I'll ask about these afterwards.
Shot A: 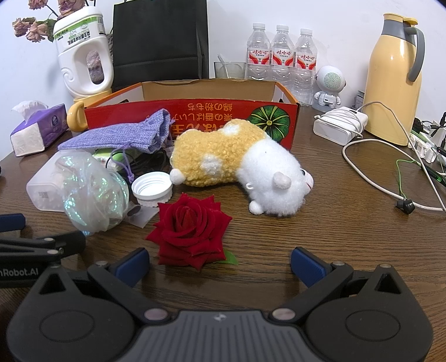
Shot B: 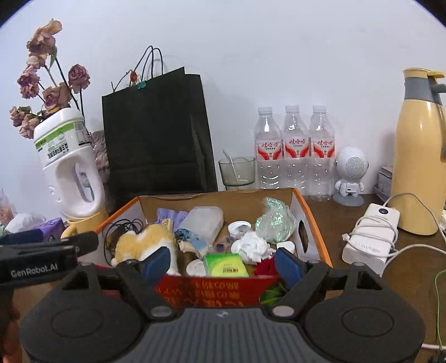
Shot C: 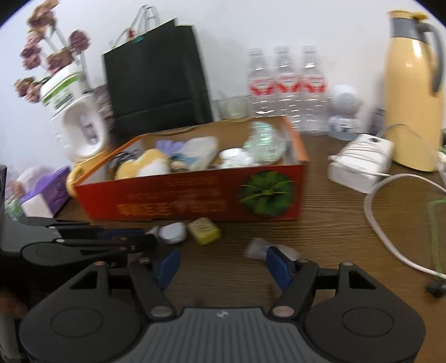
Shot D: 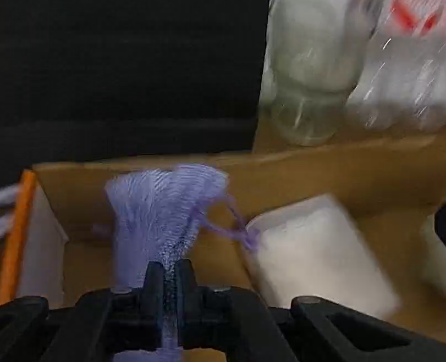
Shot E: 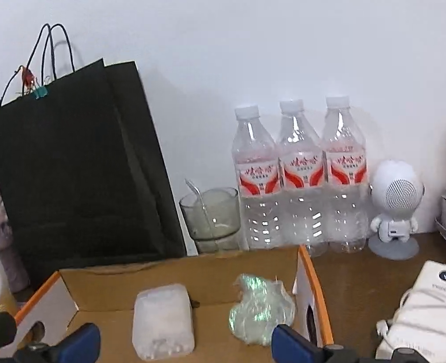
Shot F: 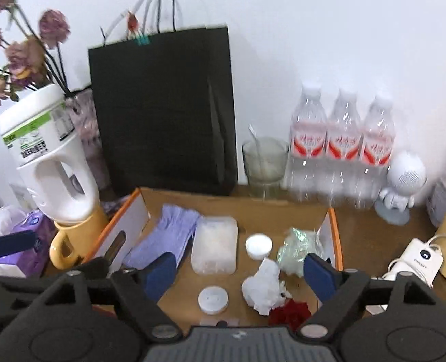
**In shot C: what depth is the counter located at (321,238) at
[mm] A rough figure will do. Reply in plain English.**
I'd say 196 mm.

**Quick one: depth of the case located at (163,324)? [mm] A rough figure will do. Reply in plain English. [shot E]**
Somewhere near 316 mm.

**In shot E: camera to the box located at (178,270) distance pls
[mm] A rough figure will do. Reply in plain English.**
382 mm from the camera.

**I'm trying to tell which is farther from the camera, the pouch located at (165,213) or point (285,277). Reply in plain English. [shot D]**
Point (285,277) is deeper.

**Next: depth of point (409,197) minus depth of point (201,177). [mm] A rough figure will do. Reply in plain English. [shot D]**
Around 117 mm, I think.

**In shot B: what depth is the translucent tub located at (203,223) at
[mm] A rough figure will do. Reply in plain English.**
Its depth is about 351 mm.

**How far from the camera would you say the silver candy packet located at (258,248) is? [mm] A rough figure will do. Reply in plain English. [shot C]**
196 mm or so.

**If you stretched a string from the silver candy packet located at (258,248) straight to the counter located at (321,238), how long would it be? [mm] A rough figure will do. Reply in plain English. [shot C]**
It's about 68 mm.

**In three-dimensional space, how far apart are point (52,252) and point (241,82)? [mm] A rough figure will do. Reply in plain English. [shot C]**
Just about 525 mm.

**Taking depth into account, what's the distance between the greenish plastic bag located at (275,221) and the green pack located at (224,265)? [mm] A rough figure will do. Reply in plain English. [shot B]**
I get 108 mm.

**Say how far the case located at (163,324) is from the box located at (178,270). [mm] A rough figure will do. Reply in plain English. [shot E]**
I get 78 mm.

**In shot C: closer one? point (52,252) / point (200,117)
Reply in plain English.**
Looks like point (52,252).

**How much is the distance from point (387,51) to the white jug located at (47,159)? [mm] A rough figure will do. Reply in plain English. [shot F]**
I get 558 mm.

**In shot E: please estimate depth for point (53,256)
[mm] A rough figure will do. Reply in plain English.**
Around 456 mm.

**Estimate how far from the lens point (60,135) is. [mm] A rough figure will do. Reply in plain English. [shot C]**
About 321 mm from the camera.

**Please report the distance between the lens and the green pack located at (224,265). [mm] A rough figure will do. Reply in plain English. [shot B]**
Roughly 257 mm from the viewpoint.

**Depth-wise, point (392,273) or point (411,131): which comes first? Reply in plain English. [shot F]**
Point (392,273), by the look of it.

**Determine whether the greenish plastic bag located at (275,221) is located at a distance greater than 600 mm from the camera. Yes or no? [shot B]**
no

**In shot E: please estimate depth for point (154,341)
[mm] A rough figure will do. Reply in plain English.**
That's 301 mm.

